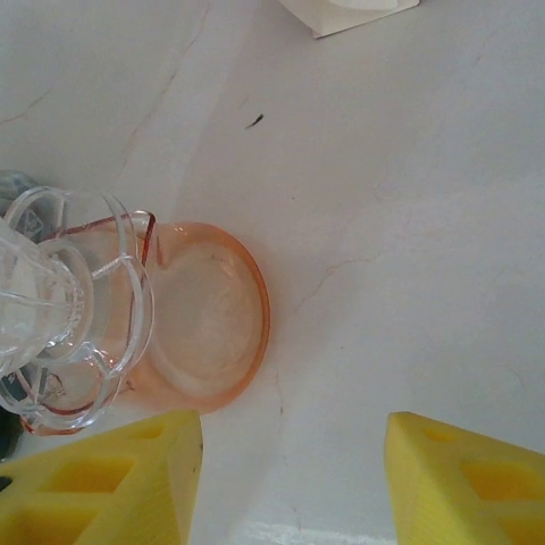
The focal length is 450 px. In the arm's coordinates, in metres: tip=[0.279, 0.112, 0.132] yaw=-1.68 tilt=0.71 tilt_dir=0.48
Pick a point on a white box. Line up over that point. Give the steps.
White box: at (330, 19)
Where the gripper would land: (409, 373)
Error right in the image ~ -0.032 m
Error up in the image ~ 0.176 m
Image right, in the arm's axes = (cos(yaw), sin(yaw)) = (cos(-1.68), sin(-1.68)) = (-0.109, -0.994)
Image up, in the arm's axes = (-sin(yaw), cos(yaw)) = (0.994, -0.109)
Move = error right * image right + error up * image up = -0.032 * (-0.109, -0.994) + 0.176 * (0.994, -0.109) = (0.178, 0.013) m
Target = tip + move = (0.279, 0.112) + (0.178, 0.013) = (0.457, 0.125) m
Length of the move = sqrt(0.178**2 + 0.013**2) = 0.178 m
Lined up before the move (within 0.02 m)? 0.178 >= 0.02, so no
